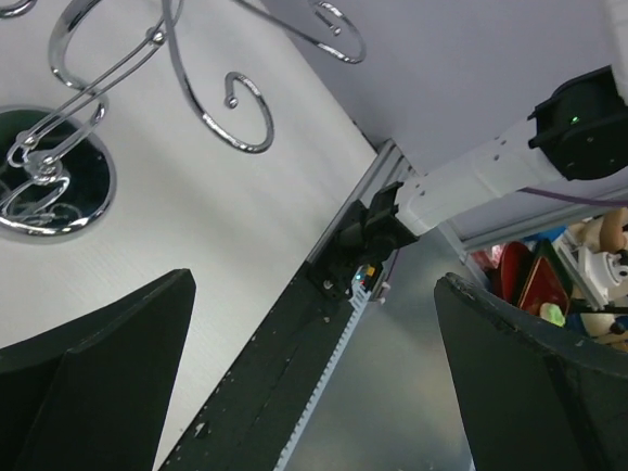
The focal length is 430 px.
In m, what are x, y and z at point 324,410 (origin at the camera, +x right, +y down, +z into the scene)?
(0.014, 0.234, 0.570)

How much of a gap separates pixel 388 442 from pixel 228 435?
269 millimetres

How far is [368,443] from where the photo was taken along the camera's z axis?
60.0 centimetres

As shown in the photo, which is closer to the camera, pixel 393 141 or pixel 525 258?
pixel 393 141

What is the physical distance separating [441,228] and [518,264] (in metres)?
0.269

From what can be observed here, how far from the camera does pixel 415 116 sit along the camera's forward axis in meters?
0.836

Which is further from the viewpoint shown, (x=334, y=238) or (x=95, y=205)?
(x=334, y=238)

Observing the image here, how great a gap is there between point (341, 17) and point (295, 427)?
0.666 m

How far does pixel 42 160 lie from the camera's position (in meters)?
0.409

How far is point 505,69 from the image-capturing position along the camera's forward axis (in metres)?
0.708

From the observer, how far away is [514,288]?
988mm

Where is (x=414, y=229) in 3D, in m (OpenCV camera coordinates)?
(0.133, -0.008, 0.563)

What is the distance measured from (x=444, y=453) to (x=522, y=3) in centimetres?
72.0

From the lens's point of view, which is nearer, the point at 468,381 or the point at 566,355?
the point at 566,355

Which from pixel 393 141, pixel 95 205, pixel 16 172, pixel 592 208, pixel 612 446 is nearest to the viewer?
pixel 612 446

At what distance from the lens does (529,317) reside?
101mm

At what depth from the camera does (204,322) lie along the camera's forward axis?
19.59 inches

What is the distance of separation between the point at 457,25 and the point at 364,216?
0.361 meters

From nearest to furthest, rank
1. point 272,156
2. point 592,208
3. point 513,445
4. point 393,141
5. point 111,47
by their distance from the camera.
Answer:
point 513,445 < point 111,47 < point 272,156 < point 592,208 < point 393,141

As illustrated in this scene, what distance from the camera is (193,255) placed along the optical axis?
0.516 meters

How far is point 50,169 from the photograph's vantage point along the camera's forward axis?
416 millimetres

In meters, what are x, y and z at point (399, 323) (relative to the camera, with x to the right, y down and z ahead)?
(0.146, 0.151, 0.728)

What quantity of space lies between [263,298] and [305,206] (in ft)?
0.576
